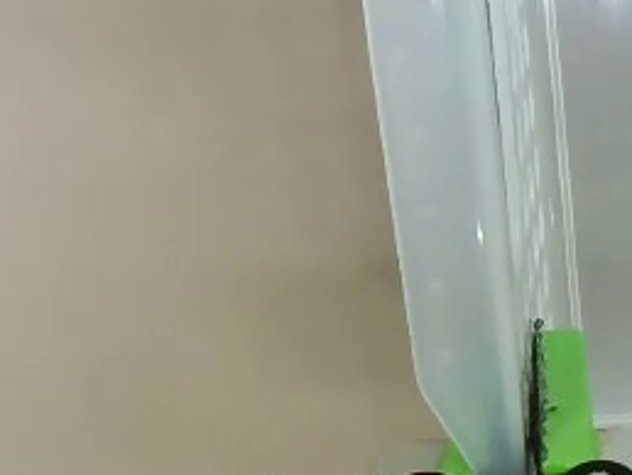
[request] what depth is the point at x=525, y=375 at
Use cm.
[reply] Depth: 11.7 cm.
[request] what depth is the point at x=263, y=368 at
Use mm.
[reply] Somewhere near 218 mm.
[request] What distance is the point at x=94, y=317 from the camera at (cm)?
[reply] Maybe 22.8 cm.
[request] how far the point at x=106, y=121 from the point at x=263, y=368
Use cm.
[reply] Straight line: 7.0 cm.
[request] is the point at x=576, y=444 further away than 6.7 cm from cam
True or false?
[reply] true
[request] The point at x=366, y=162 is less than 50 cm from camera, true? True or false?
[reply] true
